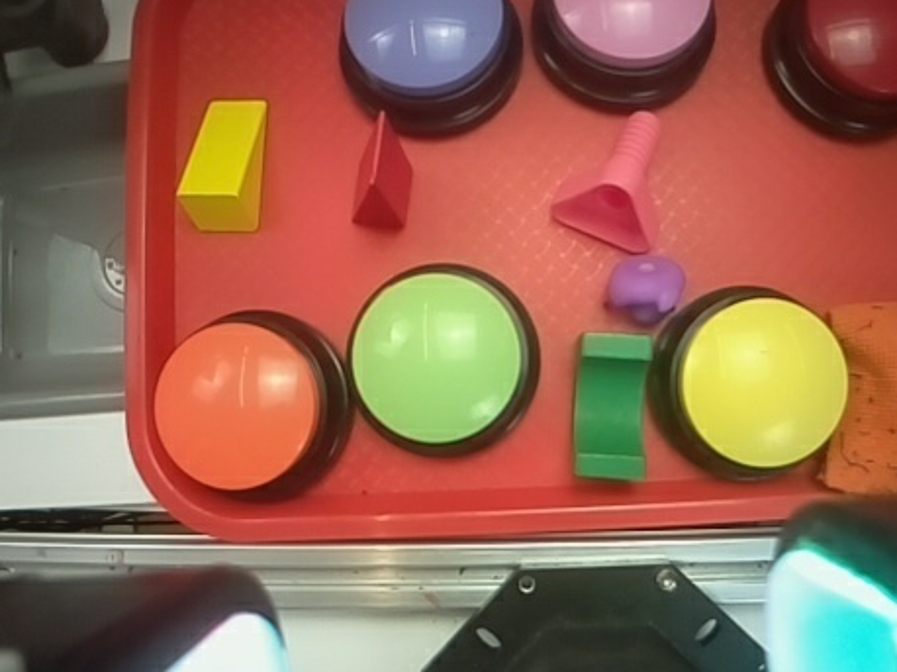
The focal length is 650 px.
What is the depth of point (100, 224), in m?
0.307
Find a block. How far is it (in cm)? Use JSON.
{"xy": [220, 189], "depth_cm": 28.5}
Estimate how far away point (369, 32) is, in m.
0.275
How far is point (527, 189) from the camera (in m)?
0.305
